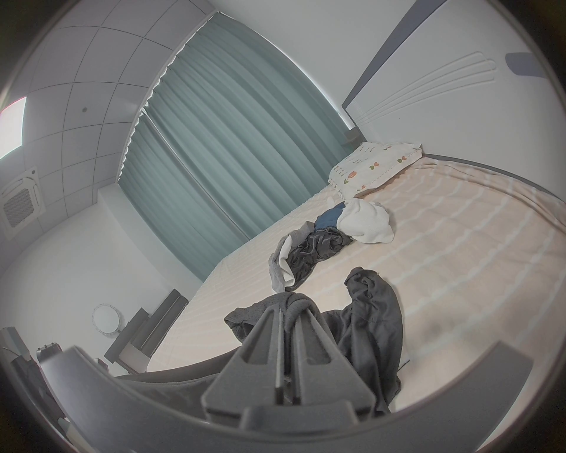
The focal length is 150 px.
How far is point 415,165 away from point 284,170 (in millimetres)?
1255

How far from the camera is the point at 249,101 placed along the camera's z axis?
4.196 feet

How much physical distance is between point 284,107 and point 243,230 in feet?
5.005

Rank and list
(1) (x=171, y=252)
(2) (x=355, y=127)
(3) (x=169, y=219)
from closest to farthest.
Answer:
1. (2) (x=355, y=127)
2. (3) (x=169, y=219)
3. (1) (x=171, y=252)

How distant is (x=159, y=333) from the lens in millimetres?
1648

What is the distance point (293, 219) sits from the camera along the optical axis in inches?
45.25

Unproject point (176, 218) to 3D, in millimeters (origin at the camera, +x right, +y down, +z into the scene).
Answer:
(-1681, -136, 2126)

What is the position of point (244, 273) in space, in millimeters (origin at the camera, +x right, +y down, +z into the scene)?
(-235, 292, 924)

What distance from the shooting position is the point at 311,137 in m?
1.385

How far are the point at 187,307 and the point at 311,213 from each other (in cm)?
134.6

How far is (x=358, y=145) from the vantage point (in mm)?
1132

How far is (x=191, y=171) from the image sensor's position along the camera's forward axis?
1.729 meters

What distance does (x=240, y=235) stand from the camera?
6.691ft

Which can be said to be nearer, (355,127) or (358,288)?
(358,288)

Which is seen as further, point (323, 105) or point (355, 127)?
point (323, 105)

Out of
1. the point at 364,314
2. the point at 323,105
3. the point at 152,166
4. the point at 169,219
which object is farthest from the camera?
the point at 169,219

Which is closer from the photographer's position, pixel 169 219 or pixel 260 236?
pixel 260 236

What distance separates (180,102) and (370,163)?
7.169 ft

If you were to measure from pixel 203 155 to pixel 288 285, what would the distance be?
1824mm

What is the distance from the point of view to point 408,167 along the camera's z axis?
20.67 inches

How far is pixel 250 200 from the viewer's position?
1797 millimetres

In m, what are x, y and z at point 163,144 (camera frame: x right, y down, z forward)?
(-1.613, -1.111, 1.600)

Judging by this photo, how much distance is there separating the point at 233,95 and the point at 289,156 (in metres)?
0.915
